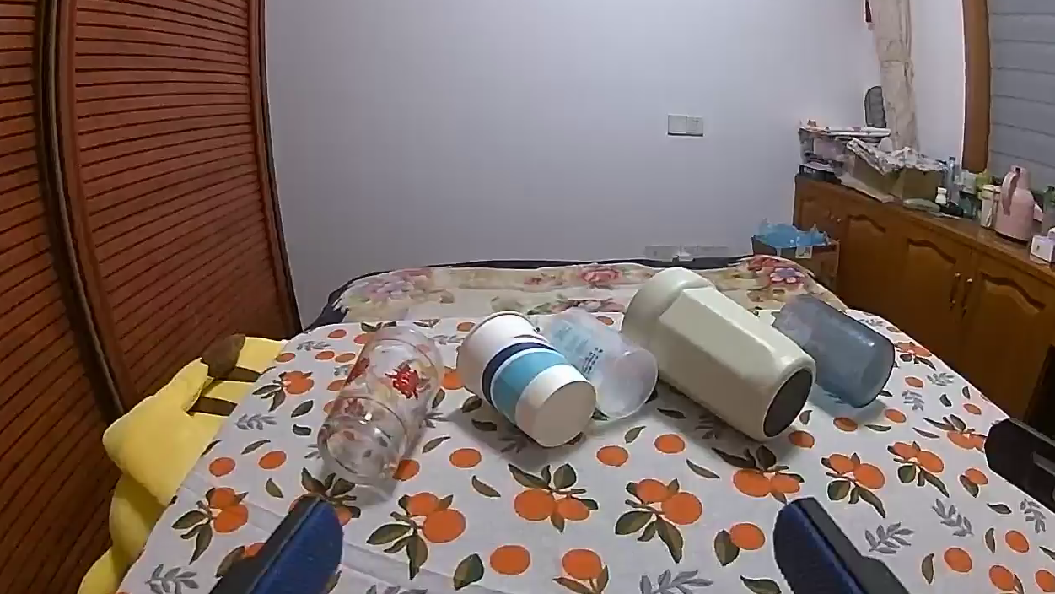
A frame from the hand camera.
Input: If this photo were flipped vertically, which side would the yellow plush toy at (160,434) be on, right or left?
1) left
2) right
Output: 1
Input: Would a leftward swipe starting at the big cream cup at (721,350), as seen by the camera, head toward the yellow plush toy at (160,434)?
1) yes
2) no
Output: 1
